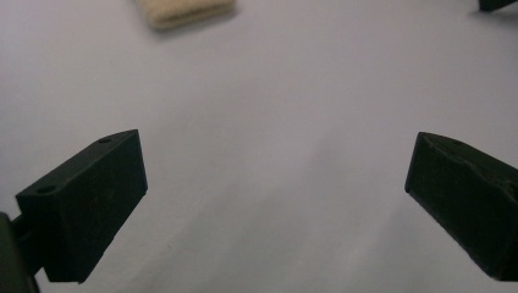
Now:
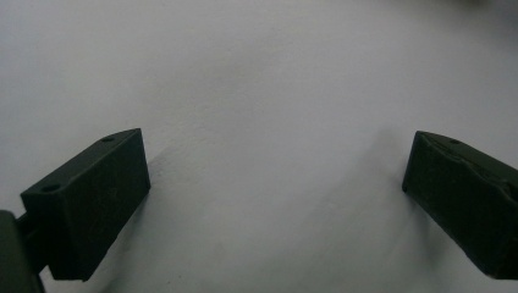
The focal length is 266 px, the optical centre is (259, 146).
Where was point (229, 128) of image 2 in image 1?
[222, 203]
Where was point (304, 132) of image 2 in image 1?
[281, 203]
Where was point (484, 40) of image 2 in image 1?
[420, 113]
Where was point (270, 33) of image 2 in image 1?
[251, 119]
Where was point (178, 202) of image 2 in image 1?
[185, 268]
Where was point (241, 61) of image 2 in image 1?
[229, 145]
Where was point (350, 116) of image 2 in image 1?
[316, 186]
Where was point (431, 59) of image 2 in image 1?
[380, 132]
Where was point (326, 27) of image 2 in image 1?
[296, 110]
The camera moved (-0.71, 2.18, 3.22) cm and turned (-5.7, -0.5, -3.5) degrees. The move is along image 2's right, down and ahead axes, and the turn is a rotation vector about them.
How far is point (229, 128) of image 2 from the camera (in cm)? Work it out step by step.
Same point in image 1: (222, 203)
Lens distortion: small
With the camera's turn undone = (222, 203) rotated by (5.7, 0.5, 3.5) degrees = (222, 174)
Parallax in y = 174 - 128 = 46 px
Pixels from centre = 174 - 146 = 28 px
Depth = (focal length * move down - pixels from centre * move ahead) / parallax = (266 * 2.18 - 28 * 3.22) / 46 = (579.88 - 90.16) / 46 = 489.72 / 46 = 10.6 cm
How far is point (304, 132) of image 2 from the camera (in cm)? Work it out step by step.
Same point in image 1: (281, 203)
Lens distortion: small
With the camera's turn undone = (281, 203) rotated by (5.7, 0.5, 3.5) degrees = (280, 177)
Parallax in y = 177 - 132 = 45 px
Pixels from centre = 177 - 146 = 31 px
Depth = (focal length * move down - pixels from centre * move ahead) / parallax = (266 * 2.18 - 31 * 3.22) / 45 = (579.88 - 99.82) / 45 = 480.06 / 45 = 10.7 cm
